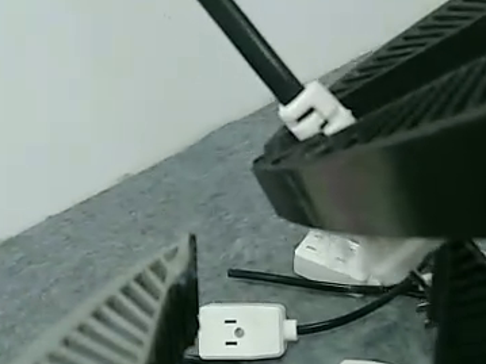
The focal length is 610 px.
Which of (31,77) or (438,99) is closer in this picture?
(438,99)

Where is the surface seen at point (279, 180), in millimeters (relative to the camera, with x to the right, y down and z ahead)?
(7, 0, 115)

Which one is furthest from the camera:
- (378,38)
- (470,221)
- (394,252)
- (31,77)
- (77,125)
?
(378,38)

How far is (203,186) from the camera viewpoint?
52.8 centimetres

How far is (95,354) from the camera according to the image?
92 millimetres

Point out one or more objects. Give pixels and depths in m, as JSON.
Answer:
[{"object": "sockets", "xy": [245, 332], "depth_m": 0.351}, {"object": "held plug", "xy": [313, 110], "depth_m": 0.122}]

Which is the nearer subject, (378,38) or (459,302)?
(459,302)

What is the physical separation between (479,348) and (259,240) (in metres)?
0.360

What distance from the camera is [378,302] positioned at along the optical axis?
0.360 m

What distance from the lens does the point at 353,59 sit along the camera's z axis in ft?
2.274

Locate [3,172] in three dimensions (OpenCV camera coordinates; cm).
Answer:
(-19.5, -0.8, 50.6)

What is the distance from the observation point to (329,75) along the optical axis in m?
0.669

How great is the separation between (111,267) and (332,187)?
38.0 cm

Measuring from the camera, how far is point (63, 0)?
1.585ft

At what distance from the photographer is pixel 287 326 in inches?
13.74

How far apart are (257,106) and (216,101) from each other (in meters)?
0.055

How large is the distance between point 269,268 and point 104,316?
32.7 cm

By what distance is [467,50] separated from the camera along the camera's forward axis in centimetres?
12.3
